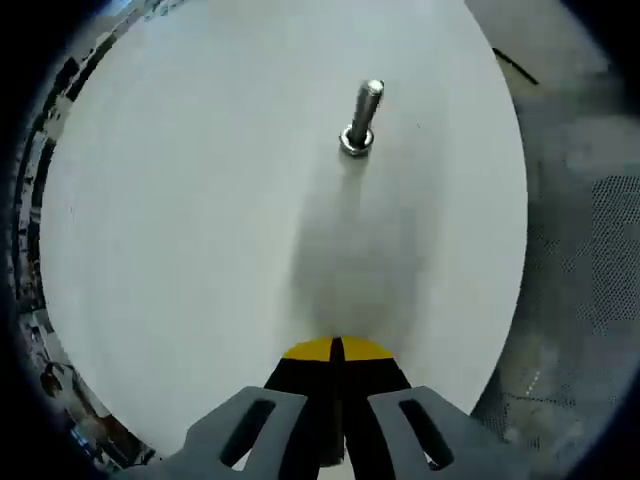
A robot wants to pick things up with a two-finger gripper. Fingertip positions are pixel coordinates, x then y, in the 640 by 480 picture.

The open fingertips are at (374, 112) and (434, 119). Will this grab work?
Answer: No

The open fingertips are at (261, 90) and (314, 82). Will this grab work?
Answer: No

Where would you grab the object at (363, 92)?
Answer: [[331, 117], [396, 120]]

